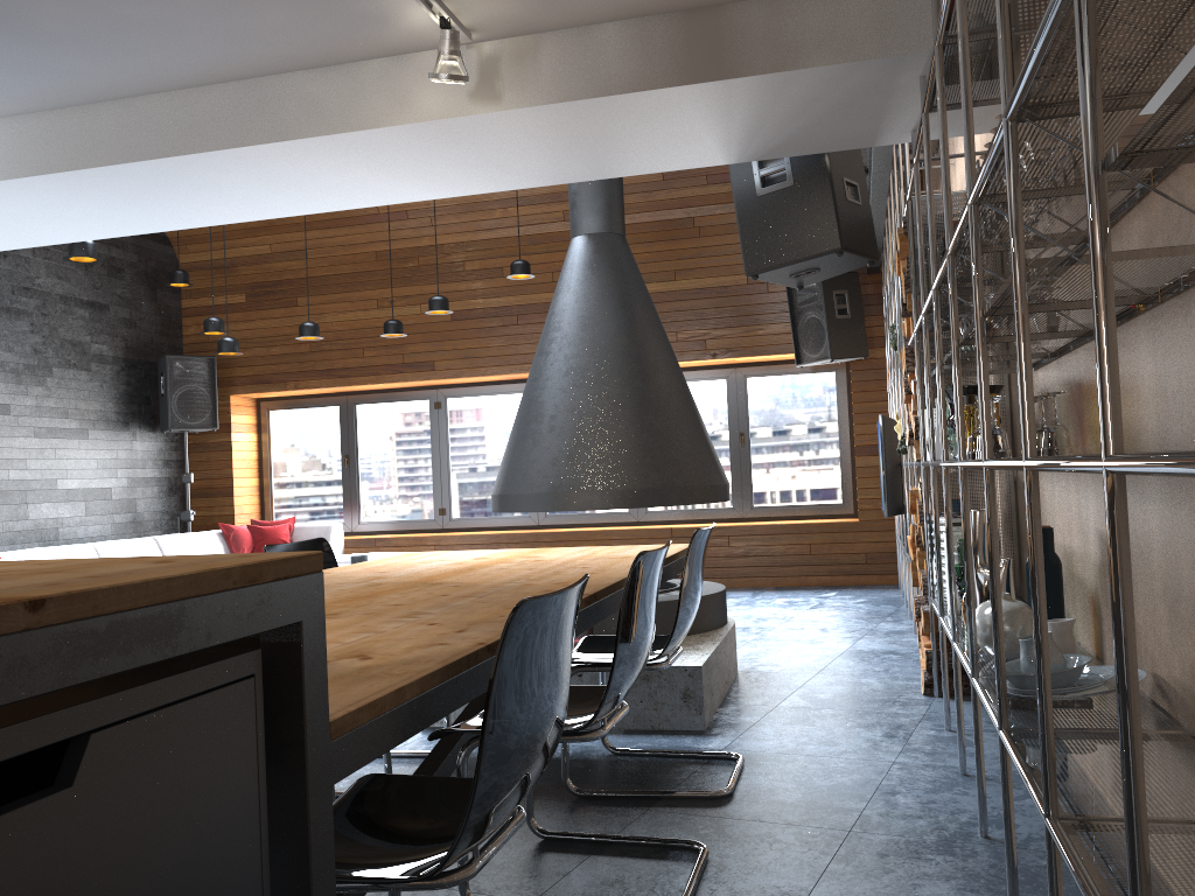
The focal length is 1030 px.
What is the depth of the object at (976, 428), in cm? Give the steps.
Endpoints: (975, 386), (980, 459)
Actual span ≈ 23.8 cm
Apparent span = sqrt((980 - 975)^2 + (459 - 386)^2) = 73 px
Depth = focal length * actual span / apparent span = 1030 * 23.8 / 73 = 335.8 cm
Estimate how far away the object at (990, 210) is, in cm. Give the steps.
Endpoints: (992, 166), (991, 246)
Actual span ≈ 20.8 cm
Apparent span = sqrt((992 - 991)^2 + (246 - 166)^2) = 80 px
Depth = focal length * actual span / apparent span = 1030 * 20.8 / 80 = 267.8 cm
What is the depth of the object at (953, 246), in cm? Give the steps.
Endpoints: (973, 208), (947, 275)
Actual span ≈ 24.6 cm
Apparent span = sqrt((973 - 947)^2 + (275 - 208)^2) = 72 px
Depth = focal length * actual span / apparent span = 1030 * 24.6 / 72 = 351.9 cm
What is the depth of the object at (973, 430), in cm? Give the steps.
Endpoints: (971, 400), (973, 459)
Actual span ≈ 18.3 cm
Apparent span = sqrt((973 - 971)^2 + (459 - 400)^2) = 59 px
Depth = focal length * actual span / apparent span = 1030 * 18.3 / 59 = 319.5 cm
